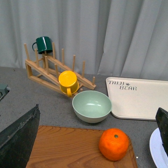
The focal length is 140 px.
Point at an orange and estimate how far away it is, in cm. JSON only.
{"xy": [113, 143], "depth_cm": 32.9}
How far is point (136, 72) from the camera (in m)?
0.732
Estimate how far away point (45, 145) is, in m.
0.384
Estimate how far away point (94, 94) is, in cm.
53.6
